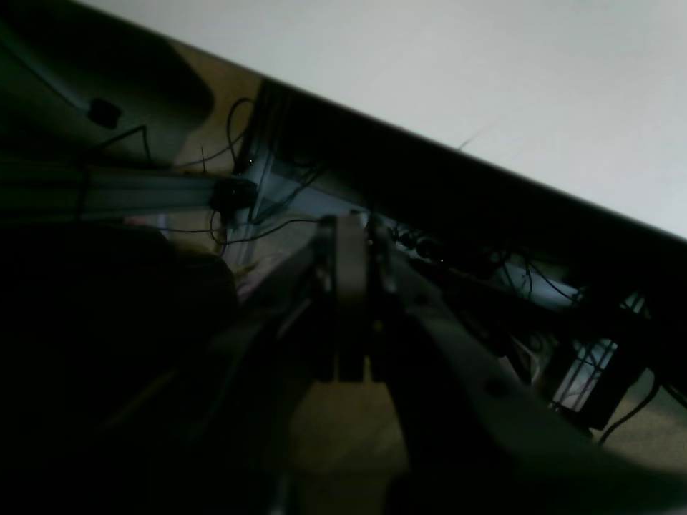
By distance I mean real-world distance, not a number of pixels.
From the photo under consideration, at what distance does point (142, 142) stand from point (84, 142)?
0.190 m

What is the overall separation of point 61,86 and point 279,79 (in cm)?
121.7

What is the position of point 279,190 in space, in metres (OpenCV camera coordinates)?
(-0.153, -0.159, 0.929)

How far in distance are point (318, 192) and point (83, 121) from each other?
2.263 feet

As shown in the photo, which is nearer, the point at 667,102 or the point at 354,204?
the point at 667,102

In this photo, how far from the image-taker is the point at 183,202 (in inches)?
27.24

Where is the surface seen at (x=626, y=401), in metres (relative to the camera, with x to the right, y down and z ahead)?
(0.617, 0.315, 0.832)

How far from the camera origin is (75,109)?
1049 mm

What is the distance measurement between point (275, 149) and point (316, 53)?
795 mm

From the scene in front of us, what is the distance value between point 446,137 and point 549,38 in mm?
48

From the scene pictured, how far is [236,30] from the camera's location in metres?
0.162

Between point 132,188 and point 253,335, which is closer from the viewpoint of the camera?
point 253,335

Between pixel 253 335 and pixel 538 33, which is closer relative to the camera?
pixel 253 335

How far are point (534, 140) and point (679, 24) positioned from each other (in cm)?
5.7

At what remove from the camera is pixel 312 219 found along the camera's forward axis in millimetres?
920

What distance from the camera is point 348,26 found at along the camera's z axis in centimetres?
15.3

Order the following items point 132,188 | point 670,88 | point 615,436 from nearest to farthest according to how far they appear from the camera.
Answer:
point 670,88 → point 132,188 → point 615,436

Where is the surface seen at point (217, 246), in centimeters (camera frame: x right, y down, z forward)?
(-31.3, -2.7, 96.6)

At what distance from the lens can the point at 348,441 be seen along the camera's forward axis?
3.311ft

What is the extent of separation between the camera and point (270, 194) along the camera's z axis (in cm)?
93.6

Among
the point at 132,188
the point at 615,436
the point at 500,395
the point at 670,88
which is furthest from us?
the point at 615,436

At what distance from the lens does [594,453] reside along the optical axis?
52mm

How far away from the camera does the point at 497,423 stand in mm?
56
